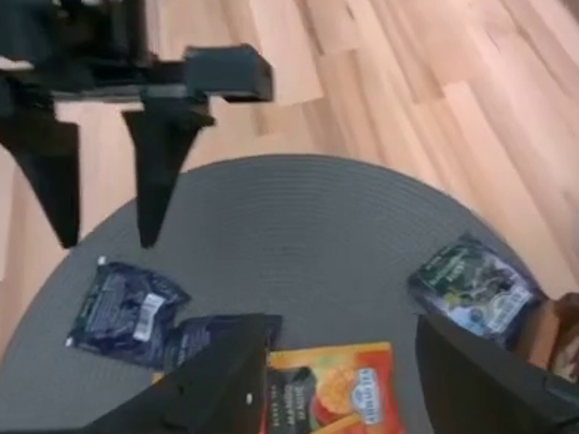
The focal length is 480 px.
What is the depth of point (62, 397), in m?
0.31
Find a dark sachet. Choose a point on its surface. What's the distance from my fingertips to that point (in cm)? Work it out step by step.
Where the fingertips would meet: at (348, 333), depth ≈ 10.9 cm
Dark sachet: at (133, 301), depth ≈ 33.0 cm
Ahead = object depth − fingertip depth = 33.0 − 10.9 = 22.1 cm
Right of the fingertips ≈ -12.6 cm
Down from the fingertips ≈ 1.6 cm
Distance = √(ahead² + right² + down²) = √(22.1² + (-12.6)² + 1.6²) = 25.5 cm
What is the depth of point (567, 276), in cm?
31.3
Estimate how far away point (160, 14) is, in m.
0.48
